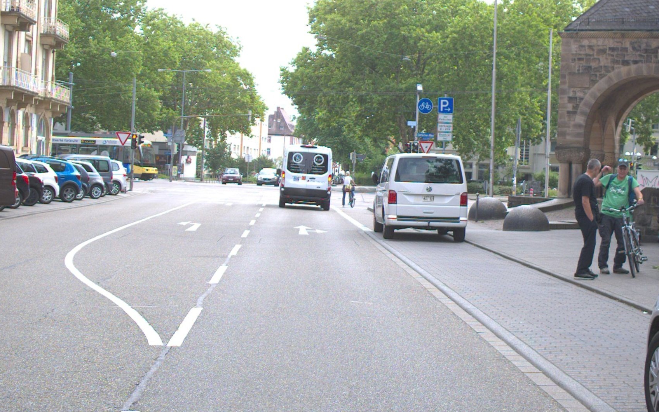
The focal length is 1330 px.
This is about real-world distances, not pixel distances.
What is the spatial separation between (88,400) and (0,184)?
26377 millimetres

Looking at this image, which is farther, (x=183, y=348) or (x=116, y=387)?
(x=183, y=348)

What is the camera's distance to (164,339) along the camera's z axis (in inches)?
450

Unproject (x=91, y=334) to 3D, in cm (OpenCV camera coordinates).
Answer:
(-209, 112, 1169)

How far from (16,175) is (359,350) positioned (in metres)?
24.3

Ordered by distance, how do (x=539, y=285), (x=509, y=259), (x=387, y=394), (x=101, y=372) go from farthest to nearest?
(x=509, y=259) → (x=539, y=285) → (x=101, y=372) → (x=387, y=394)

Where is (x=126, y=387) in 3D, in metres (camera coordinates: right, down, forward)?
(-1.38, 1.22, 9.03)

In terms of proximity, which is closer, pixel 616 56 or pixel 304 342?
pixel 304 342

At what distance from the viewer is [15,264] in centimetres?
1924

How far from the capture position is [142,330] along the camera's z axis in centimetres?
1210

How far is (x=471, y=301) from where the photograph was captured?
15456 millimetres

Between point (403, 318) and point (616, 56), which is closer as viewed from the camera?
point (403, 318)

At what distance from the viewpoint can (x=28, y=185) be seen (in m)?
37.4

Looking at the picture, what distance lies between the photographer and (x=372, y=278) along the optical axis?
18520mm

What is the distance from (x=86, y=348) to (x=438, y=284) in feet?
25.3

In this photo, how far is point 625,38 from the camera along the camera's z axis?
47963 mm

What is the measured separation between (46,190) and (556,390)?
35.2 metres

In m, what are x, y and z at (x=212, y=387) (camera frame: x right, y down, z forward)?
(-0.79, 1.22, 9.04)

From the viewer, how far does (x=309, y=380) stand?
945 centimetres

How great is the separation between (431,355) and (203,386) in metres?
2.55

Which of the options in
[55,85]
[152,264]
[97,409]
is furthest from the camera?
[55,85]

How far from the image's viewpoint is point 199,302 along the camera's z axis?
1456cm

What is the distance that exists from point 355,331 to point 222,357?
2.20m
